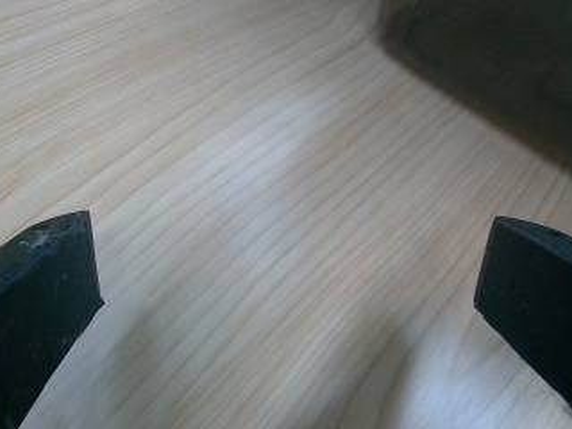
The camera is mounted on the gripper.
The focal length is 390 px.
Q: Looking from the camera, how much further away is the spot at (472,258) than the spot at (186,372)?
A: 0.030 metres
Q: For this image, determine the depth of the spot at (510,272).
A: 0.081 metres
Q: What's the camera depth reading for the spot at (499,285)?
A: 0.084 metres
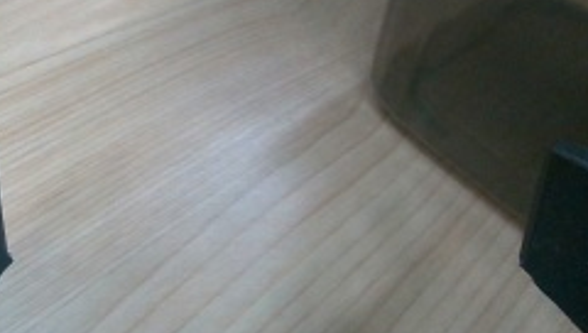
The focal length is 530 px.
Q: For this image, determine the depth of the spot at (510,199).
A: 0.178 metres
Q: What's the camera depth reading for the spot at (317,138)?
A: 0.181 metres
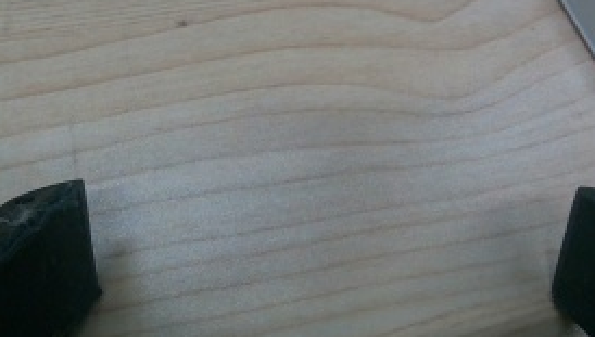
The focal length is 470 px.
Q: For this image, determine the depth of the spot at (326,70).
A: 0.120 metres
Q: What's the camera depth reading for the spot at (541,214)?
A: 0.105 metres
